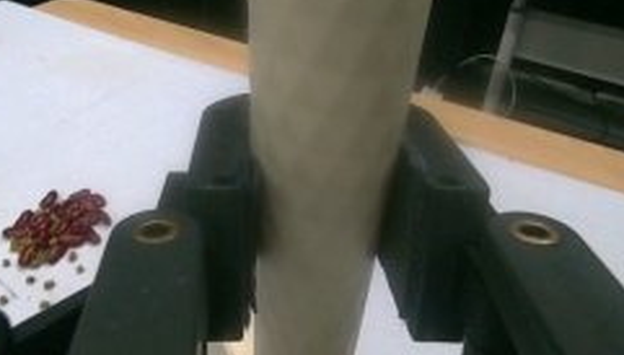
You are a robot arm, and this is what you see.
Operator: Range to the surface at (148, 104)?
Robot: 0.466 m
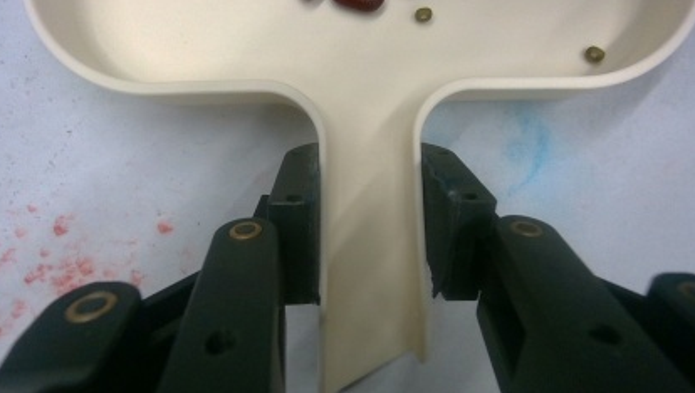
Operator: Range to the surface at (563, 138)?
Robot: 0.109 m
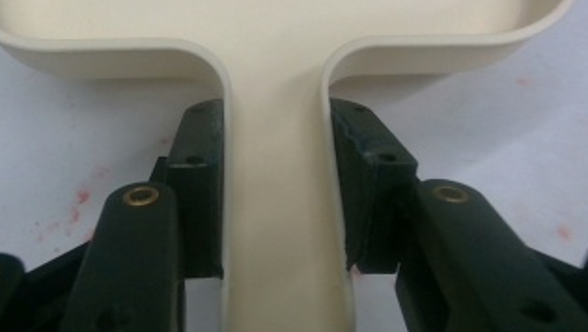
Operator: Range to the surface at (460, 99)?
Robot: 0.153 m
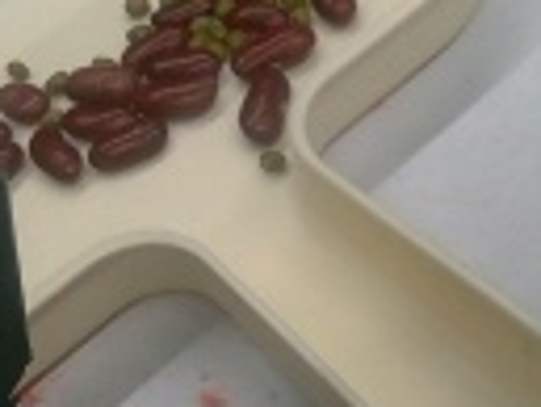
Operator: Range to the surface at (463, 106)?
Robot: 0.171 m
